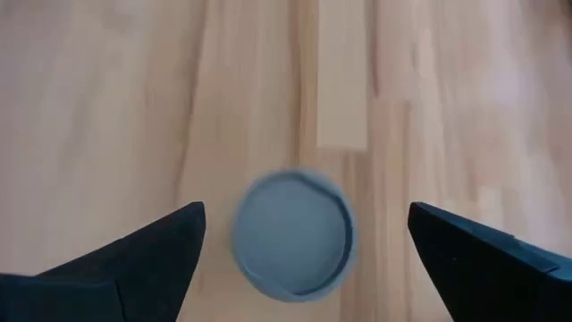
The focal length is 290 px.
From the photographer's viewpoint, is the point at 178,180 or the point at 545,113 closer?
the point at 178,180

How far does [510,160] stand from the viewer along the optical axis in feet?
0.838

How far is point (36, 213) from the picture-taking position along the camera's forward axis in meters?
0.177

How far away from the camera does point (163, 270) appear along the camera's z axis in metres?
0.074

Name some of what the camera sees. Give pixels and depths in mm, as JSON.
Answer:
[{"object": "round lid", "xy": [294, 233], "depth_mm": 150}]

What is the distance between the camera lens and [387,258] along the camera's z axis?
21.1cm

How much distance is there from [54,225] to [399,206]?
235 mm

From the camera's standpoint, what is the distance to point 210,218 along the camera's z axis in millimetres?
195

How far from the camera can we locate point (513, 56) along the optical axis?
0.952 feet

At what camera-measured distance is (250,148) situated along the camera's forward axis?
0.213 m

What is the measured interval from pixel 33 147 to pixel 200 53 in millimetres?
130

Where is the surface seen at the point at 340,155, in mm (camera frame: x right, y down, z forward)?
(43, -6, 225)

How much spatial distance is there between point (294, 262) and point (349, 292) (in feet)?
0.252

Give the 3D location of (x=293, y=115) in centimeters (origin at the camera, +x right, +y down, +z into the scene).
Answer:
(0.8, -3.7, 22.7)

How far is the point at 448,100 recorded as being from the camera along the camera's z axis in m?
0.260

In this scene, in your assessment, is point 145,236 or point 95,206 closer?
point 145,236

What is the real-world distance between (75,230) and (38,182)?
3.9cm

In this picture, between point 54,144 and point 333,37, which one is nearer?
point 54,144
